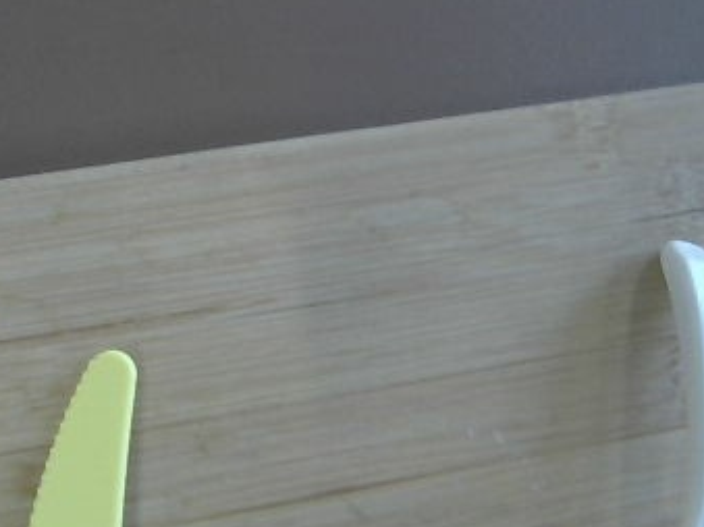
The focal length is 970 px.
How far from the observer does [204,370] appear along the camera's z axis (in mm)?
227

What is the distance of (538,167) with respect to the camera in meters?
0.245

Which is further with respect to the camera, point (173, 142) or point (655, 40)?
point (655, 40)

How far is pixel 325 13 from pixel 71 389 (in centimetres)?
11.6

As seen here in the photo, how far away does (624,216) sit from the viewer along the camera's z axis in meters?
0.249

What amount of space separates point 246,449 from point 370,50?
108 mm

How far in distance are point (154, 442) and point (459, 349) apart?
0.248 feet

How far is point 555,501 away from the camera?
24.1 centimetres

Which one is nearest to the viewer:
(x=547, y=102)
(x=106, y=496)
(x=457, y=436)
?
(x=106, y=496)

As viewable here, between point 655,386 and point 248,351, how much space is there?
4.01 inches

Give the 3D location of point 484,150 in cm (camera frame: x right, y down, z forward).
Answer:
(3.3, -2.9, 24.3)

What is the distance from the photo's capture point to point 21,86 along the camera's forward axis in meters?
0.238

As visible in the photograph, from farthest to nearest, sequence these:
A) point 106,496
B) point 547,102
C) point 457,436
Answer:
1. point 547,102
2. point 457,436
3. point 106,496

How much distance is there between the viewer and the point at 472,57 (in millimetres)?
261

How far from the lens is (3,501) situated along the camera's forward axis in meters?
0.216

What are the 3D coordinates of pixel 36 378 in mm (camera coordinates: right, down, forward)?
(-71, 26, 219)

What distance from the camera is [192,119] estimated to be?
246mm

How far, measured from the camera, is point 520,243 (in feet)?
0.798

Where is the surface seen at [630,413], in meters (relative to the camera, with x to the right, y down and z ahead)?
(0.069, 0.037, 0.246)

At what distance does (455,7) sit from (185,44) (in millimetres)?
74

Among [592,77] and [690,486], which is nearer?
[690,486]

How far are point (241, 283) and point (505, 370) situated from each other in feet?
0.222

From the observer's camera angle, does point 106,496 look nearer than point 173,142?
Yes
